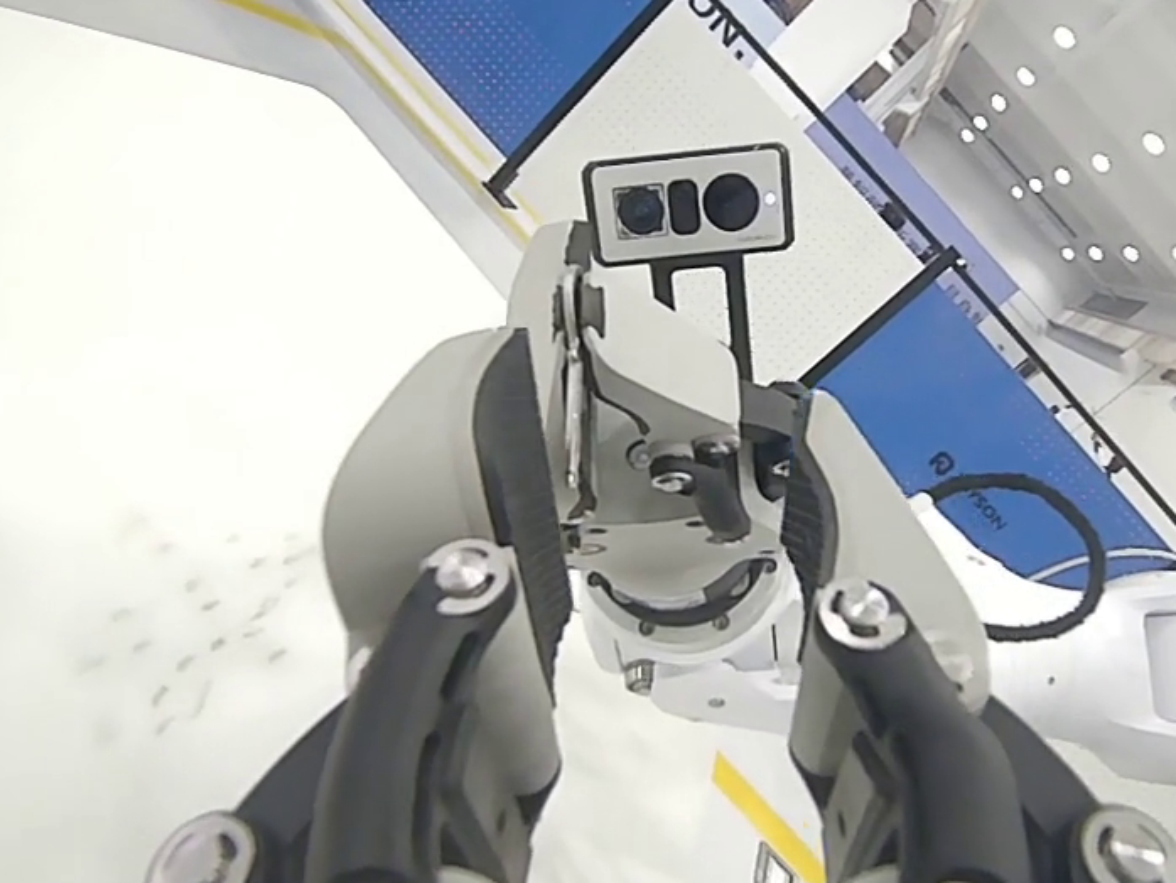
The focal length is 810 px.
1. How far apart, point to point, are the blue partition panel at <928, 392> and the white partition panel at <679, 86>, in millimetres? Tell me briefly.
Roughly 1504 mm.
